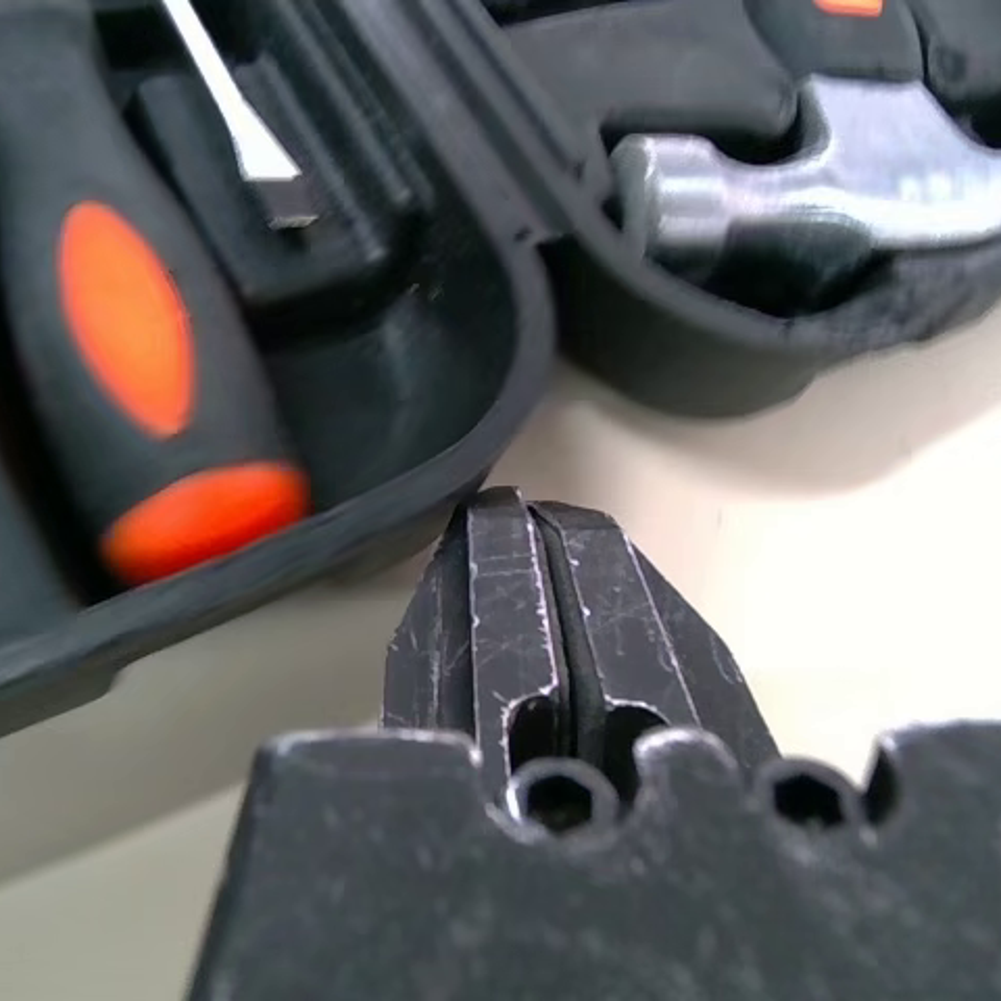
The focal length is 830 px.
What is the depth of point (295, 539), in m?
0.09
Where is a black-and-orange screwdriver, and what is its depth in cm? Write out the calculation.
Pixel: (140, 365)
Edge pixels: (8, 305), (195, 234)
Apparent span = sqrt((195 - 8)^2 + (305 - 234)^2) = 200 px
True span: about 2.5 cm
Distance = focal length * true span / apparent span = 830 * 2.5 / 200 = 10.4 cm
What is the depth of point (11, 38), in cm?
11.8
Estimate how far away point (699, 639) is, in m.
0.07
